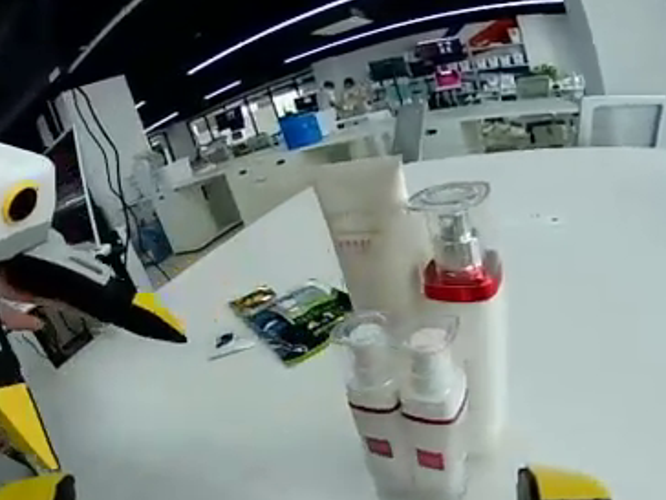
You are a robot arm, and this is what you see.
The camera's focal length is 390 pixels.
I need to know which is nearer the camera, point (423,92) or point (480,266).
=> point (480,266)
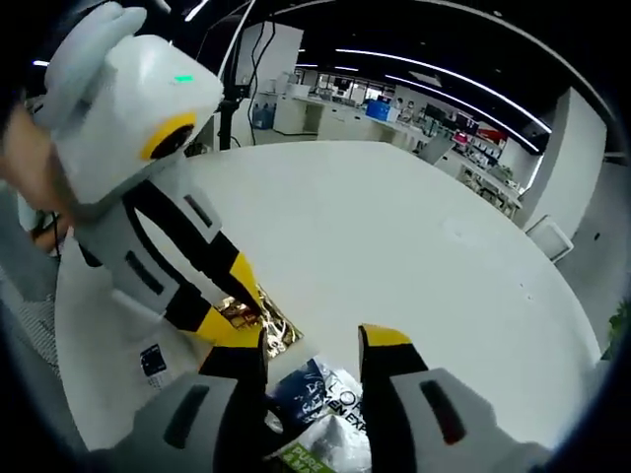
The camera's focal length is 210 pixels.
I need to know which is nearer the camera, point (291,122) or point (401,79).
=> point (291,122)
